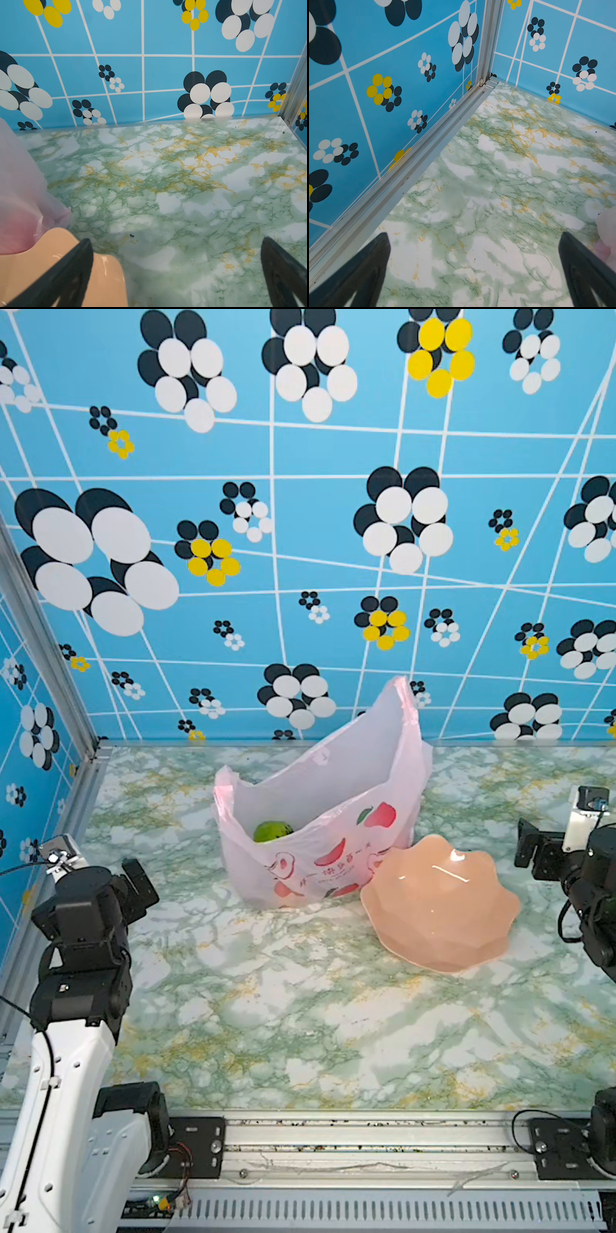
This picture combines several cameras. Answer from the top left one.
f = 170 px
Between the surface at <194, 235> and the surface at <66, 40>, the object deeper in the scene is the surface at <66, 40>.
As the crow flies, the peach-pink scalloped bowl at <9, 271> to the surface at <66, 40> is 39.7cm.
The depth of the peach-pink scalloped bowl at <9, 271> is 24.7cm.
